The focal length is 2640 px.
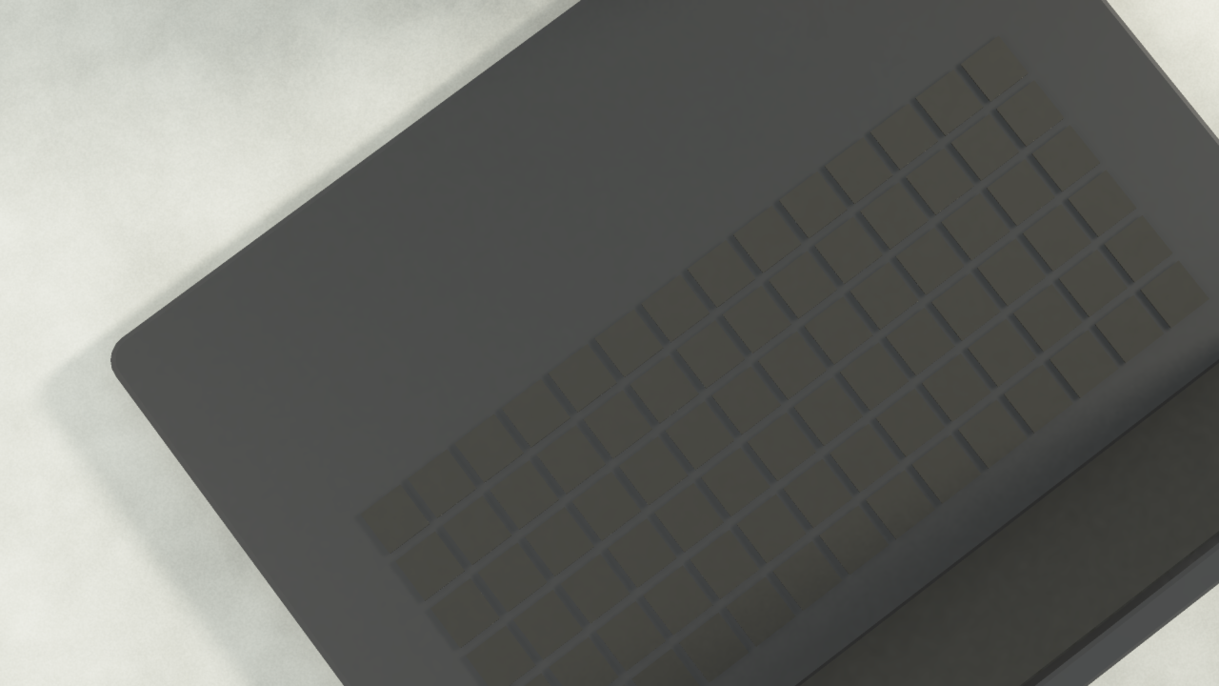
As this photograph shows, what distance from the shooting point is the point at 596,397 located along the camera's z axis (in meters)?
0.86

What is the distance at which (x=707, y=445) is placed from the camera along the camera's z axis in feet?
2.81

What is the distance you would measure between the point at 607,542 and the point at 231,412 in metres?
0.13

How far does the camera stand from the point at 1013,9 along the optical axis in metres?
0.88

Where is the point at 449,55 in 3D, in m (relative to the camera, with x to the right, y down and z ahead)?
(-0.054, -0.097, 0.887)

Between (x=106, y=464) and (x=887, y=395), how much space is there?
25.7 cm

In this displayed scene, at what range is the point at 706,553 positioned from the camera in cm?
85.0

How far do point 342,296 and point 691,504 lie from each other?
0.436ft

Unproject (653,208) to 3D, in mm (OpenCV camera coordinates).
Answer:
(15, -44, 867)

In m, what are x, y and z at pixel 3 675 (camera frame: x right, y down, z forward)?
(-0.197, 0.108, 0.857)

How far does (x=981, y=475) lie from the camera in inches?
33.64

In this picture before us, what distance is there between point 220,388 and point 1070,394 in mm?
277

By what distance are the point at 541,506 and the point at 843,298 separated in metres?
0.12

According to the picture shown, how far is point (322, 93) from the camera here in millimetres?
885

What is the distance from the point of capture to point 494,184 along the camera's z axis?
0.87 m

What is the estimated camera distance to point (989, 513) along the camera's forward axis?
0.85 meters

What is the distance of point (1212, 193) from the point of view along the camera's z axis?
0.87 m

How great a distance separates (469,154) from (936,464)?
0.18 metres
